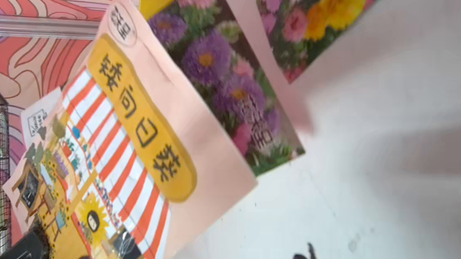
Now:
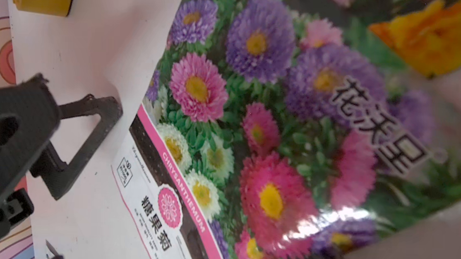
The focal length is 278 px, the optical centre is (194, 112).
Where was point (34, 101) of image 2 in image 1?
moved
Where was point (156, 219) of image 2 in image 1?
hidden
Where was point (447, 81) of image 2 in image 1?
[347, 24]
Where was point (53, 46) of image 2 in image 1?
hidden
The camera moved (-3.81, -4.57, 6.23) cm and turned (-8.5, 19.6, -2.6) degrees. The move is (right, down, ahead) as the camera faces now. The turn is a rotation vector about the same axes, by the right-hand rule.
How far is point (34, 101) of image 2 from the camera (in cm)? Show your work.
Same point in image 1: it moved, so can't triangulate
Depth by eye: about 11.6 cm
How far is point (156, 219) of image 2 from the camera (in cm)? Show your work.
Same point in image 1: hidden, so can't triangulate
Depth by eye: about 18.4 cm
